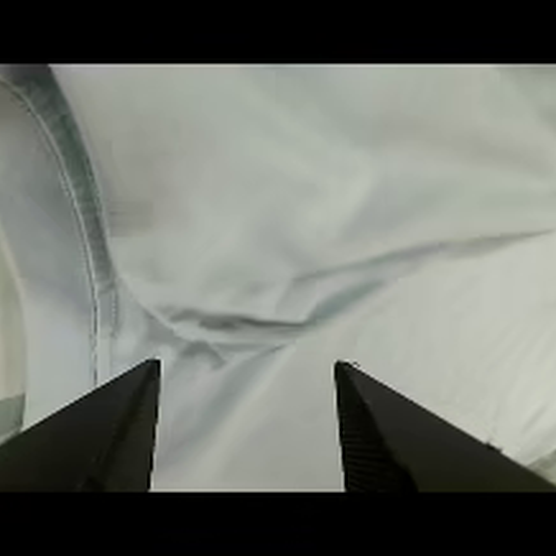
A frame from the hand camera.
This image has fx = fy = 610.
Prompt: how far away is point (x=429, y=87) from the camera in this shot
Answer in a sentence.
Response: The distance between the lens and point (x=429, y=87) is 25.0 cm.

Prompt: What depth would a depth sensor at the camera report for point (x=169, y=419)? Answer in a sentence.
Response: Point (x=169, y=419) appears at a camera distance of 26.5 cm.

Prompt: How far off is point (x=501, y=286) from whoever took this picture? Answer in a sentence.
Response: Measured from the camera, point (x=501, y=286) is 35.7 cm away.

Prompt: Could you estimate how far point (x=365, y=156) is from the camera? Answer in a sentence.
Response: In this image, the depth of point (x=365, y=156) is roughly 25.0 cm.

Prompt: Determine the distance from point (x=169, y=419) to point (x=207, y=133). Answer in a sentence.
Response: The straight-line distance between point (x=169, y=419) and point (x=207, y=133) is 12.7 cm.

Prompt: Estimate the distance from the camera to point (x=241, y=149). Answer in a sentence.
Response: The picture puts point (x=241, y=149) at a depth of 21.6 cm.

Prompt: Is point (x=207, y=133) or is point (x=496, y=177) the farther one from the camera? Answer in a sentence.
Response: Of point (x=207, y=133) and point (x=496, y=177), the one sitting further away is point (x=496, y=177).

